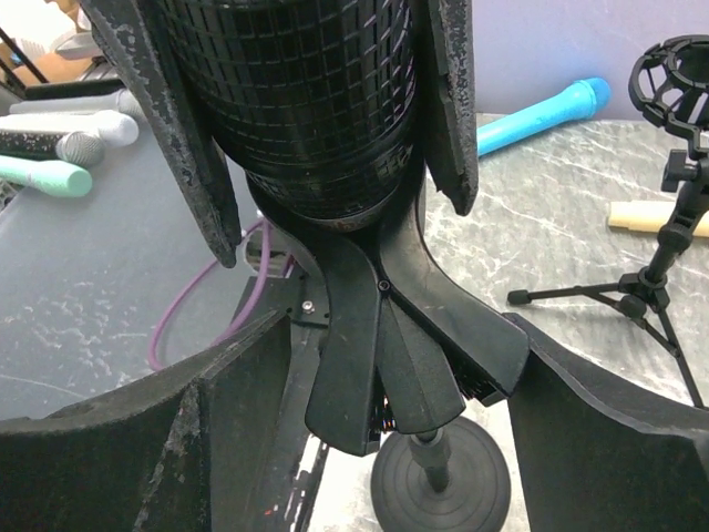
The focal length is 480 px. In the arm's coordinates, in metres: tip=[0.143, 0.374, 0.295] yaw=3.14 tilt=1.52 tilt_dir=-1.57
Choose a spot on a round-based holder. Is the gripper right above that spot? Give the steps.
Round-based holder: pixel (465, 507)
Spot straight below the gripper: (392, 324)
Error right in the image ~ 0.028 m
Error up in the image ~ 0.002 m
Image right, in the arm's axes = (cos(yaw), sin(yaw)) = (cos(3.14), sin(3.14)) = (-1.000, 0.002)
Image up, in the arm's axes = (-sin(yaw), cos(yaw)) = (-0.002, -1.000)
Move = error right * image right + error up * image up = 0.028 * (-1.000, 0.002) + 0.002 * (-0.002, -1.000) = (-0.028, -0.002) m
Target = tip + move = (0.143, 0.374) + (-0.028, -0.002) = (0.115, 0.372) m
Length of the move = sqrt((-0.028)**2 + (-0.002)**2) = 0.028 m
Lined up (within 0.02 m)? 0.028 >= 0.02, so no
